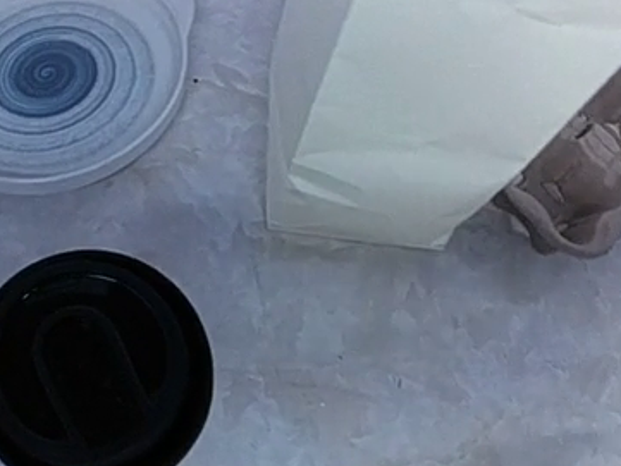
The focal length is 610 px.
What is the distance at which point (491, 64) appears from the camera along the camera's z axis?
22.2 cm

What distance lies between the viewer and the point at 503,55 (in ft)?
0.711

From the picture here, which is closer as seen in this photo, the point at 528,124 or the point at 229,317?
the point at 528,124

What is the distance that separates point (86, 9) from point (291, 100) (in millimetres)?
201

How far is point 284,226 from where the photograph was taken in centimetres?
35.6

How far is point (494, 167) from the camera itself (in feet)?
0.946

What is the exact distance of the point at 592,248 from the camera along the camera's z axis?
35.8 centimetres

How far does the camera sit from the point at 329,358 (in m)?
0.333

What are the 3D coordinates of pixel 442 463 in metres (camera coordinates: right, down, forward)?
(0.073, 0.129, 0.319)

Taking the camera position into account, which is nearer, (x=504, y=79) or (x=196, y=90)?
(x=504, y=79)

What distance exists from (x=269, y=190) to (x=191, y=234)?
0.170ft

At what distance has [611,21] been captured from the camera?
0.192 m

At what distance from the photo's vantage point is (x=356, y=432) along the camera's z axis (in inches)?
12.49

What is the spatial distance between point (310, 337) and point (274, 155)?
104 mm

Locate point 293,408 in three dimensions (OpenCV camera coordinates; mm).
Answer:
(-10, 93, 316)

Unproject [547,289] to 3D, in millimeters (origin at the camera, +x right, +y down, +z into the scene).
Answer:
(159, 38, 386)

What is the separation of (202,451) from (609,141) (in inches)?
13.62

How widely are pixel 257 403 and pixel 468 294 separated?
0.490 feet

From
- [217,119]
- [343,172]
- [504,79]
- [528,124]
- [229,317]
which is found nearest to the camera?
[504,79]

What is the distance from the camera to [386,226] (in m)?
0.344

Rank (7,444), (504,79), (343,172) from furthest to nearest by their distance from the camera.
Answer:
(343,172)
(504,79)
(7,444)

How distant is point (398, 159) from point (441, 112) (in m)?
0.040

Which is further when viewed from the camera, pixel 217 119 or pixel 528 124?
pixel 217 119
